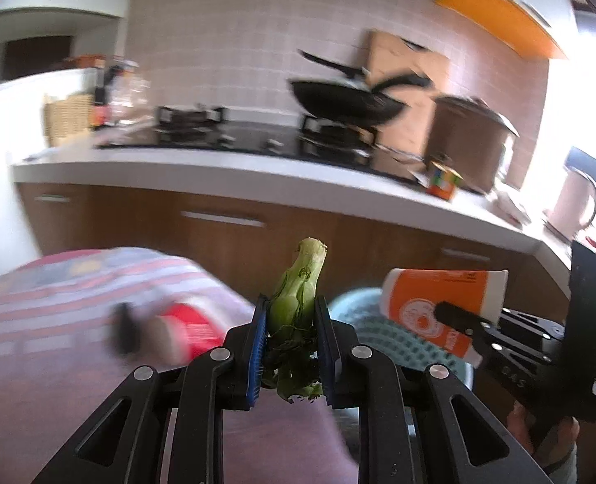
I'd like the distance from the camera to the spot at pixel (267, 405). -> 0.204 m.
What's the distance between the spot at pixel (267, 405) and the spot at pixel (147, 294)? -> 0.194 m.
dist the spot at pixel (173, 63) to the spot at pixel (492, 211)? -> 1.151 m.
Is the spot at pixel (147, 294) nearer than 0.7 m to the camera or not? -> Yes.
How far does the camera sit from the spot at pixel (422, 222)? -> 0.411 m.
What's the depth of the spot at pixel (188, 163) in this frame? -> 0.370 m.
